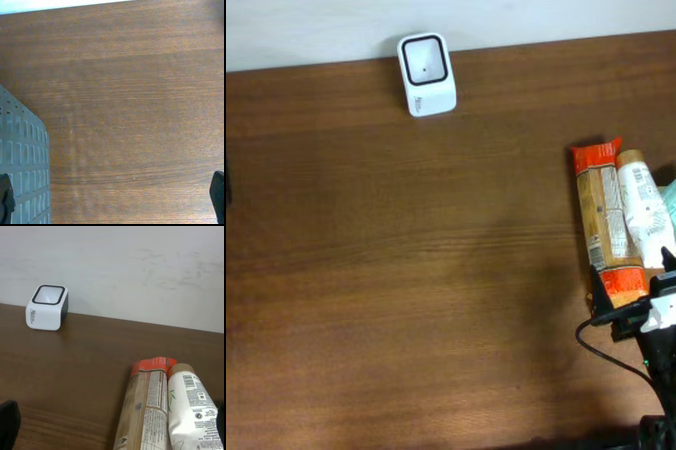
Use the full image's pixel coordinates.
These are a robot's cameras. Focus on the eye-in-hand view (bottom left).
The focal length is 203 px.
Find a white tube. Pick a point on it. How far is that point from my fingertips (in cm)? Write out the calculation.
Where the fingertips would meet: pixel (117, 411), depth ≈ 9.5 cm
White tube: pixel (191, 409), depth ≈ 23.7 cm
Ahead = object depth − fingertip depth = 23.7 − 9.5 = 14.2 cm
Right of the fingertips ≈ 8.8 cm
Down from the fingertips ≈ 5.0 cm
Distance = √(ahead² + right² + down²) = √(14.2² + 8.8² + 5.0²) = 17.4 cm
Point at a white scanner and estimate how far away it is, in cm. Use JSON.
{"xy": [48, 307], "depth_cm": 51.5}
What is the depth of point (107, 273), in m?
0.581
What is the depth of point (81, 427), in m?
0.288
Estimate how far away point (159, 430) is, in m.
0.232
